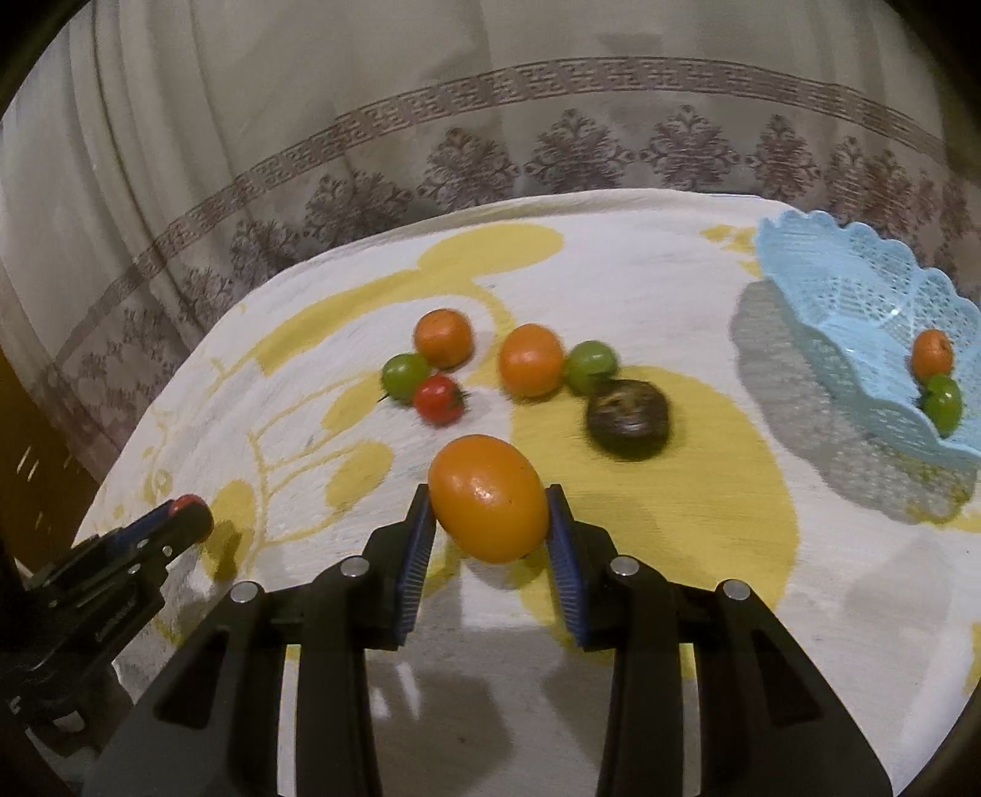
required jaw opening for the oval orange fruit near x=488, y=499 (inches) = 1.3
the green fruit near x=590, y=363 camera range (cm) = 18.1
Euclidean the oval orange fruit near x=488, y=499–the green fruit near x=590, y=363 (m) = 0.104
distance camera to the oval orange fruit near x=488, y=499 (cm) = 10.3
